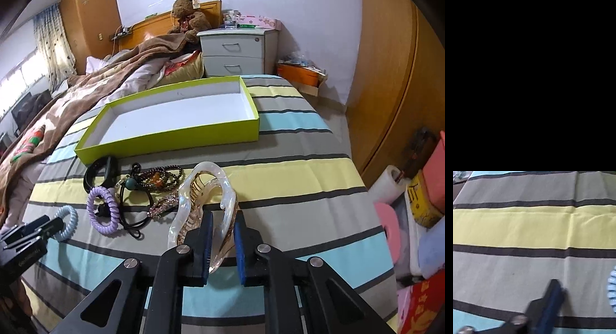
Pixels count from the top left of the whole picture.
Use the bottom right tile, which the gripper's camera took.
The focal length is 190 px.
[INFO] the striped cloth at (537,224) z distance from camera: 16 centimeters.
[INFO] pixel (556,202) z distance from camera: 17 centimeters.
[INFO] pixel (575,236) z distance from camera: 15 centimeters.
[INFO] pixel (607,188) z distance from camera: 16 centimeters.
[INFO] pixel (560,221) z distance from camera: 16 centimeters.
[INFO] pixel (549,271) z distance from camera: 14 centimeters.
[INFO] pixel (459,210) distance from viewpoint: 20 centimeters.
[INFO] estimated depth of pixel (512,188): 20 centimeters.
